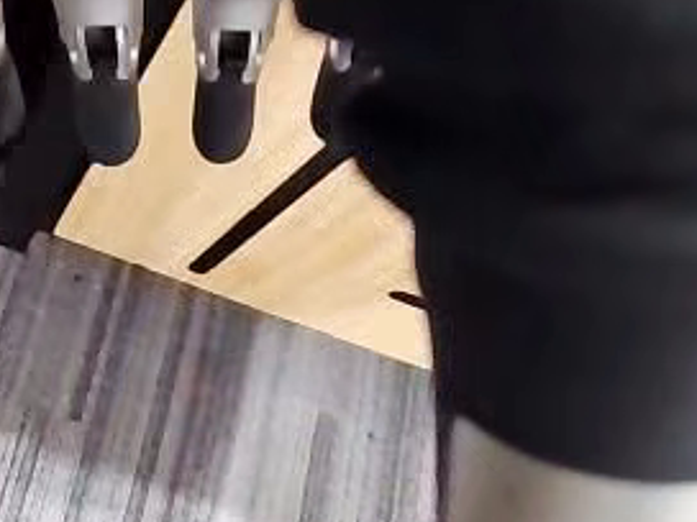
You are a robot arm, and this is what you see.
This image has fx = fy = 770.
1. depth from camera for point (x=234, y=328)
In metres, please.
Somewhere near 0.680 metres.
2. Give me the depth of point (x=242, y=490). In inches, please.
25.2 inches or so.
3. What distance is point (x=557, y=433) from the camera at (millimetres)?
68 millimetres.
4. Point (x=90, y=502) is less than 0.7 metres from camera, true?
Yes.
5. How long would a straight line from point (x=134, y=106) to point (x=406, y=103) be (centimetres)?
Just about 13.5 centimetres.
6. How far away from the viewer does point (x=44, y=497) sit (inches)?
21.5 inches, roughly.
